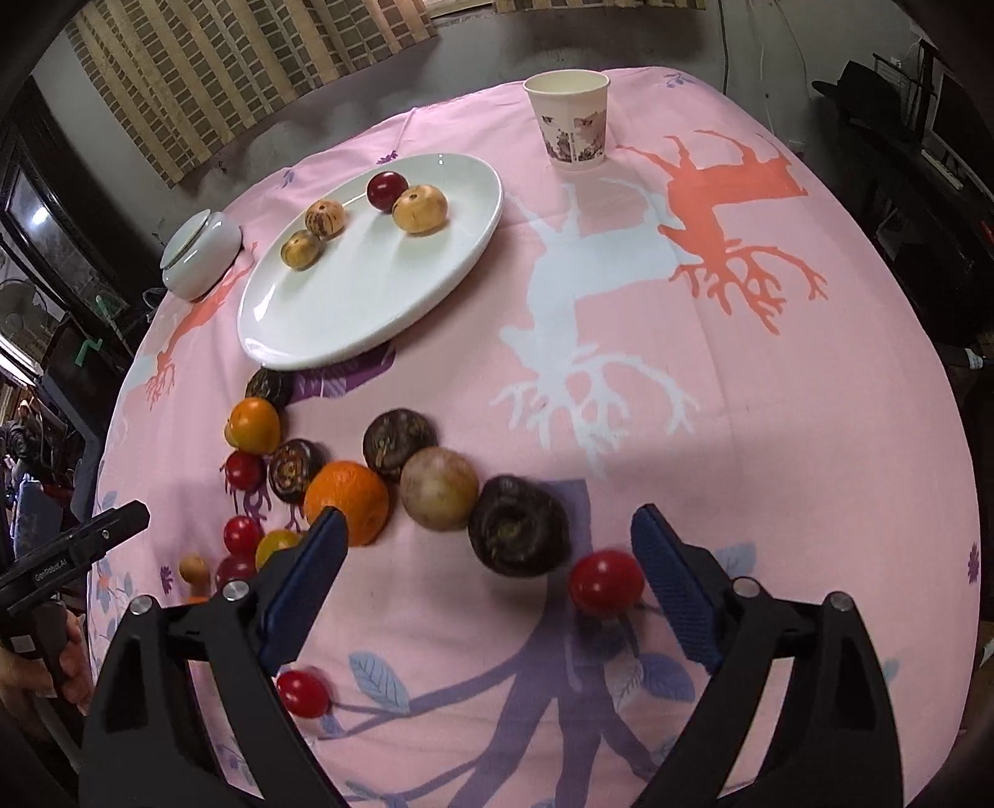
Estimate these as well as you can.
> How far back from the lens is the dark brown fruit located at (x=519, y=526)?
roughly 16cm
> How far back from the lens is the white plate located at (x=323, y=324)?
roughly 28cm
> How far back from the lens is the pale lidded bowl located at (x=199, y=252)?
roughly 37cm
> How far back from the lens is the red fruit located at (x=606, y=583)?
roughly 14cm
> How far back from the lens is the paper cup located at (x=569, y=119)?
roughly 24cm
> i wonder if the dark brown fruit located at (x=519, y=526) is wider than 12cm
no
